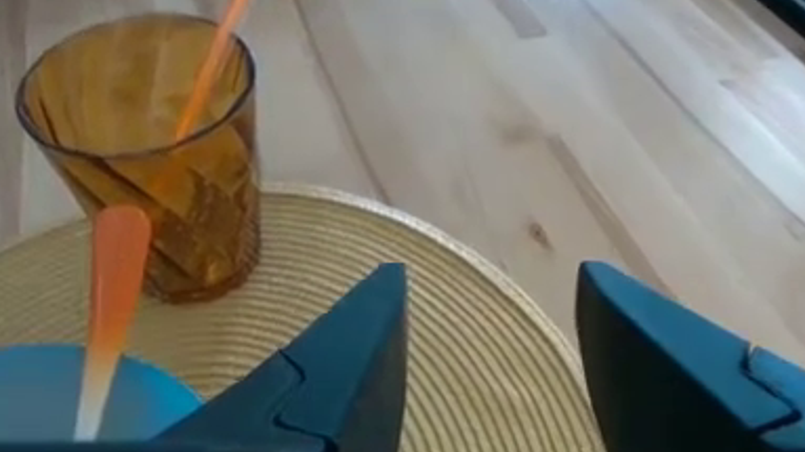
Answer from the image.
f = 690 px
> Looking at this photo, which side of the amber cup holds the orange straw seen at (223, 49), left or right?
right
> If someone crossed the amber cup over to the gripper's opposite side, would it move right or left as seen by the camera?
right
> If the gripper must move toward the orange straw, should it shift left or right in this view?
left
